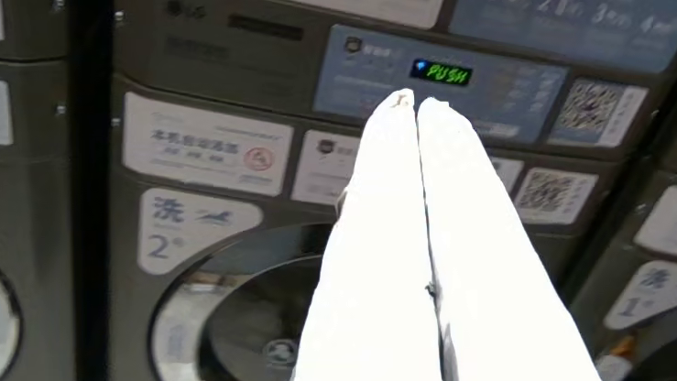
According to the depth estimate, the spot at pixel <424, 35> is 64.2 centimeters from the camera.
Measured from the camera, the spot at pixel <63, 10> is 64.7 centimeters away.
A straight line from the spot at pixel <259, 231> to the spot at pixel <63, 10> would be 35.2 centimeters long.
